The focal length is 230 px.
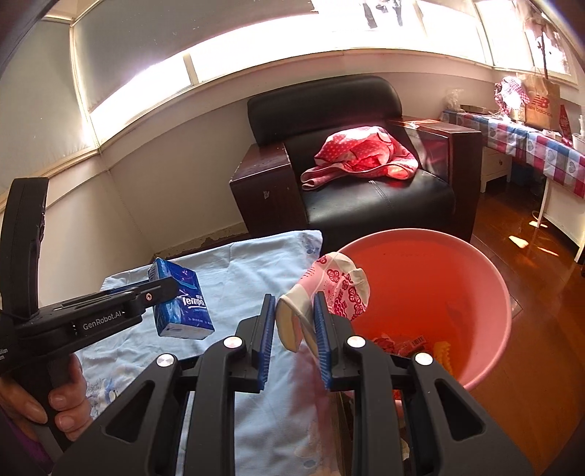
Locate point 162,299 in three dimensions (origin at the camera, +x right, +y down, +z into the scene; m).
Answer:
(-0.105, 0.047, 0.155)

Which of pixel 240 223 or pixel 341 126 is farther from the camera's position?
pixel 240 223

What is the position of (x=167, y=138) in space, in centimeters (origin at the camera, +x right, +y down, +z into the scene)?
(-72.7, -58.9, 105.3)

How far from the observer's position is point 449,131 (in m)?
0.561

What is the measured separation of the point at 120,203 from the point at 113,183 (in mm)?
148

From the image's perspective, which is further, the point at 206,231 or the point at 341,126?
the point at 206,231

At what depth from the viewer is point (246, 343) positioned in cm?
8.0

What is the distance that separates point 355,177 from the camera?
833 mm

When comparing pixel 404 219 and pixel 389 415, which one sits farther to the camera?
pixel 404 219

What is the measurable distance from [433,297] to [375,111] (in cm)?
102.5

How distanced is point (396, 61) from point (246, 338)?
5.147 ft

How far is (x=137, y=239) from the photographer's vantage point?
1.282m

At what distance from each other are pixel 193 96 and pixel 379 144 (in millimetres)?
978

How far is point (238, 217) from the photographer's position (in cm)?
143.4

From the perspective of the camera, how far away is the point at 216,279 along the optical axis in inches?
14.26

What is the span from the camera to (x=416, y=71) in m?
0.979

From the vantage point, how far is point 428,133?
66.4cm

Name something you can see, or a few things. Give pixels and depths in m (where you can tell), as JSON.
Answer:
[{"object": "black armchair", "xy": [365, 175], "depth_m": 0.804}, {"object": "checkered-cloth table", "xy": [540, 146]}, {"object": "pink basin", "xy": [486, 278]}, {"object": "pink dotted cloth", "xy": [361, 154], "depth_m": 0.837}, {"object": "floor", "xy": [512, 227]}]
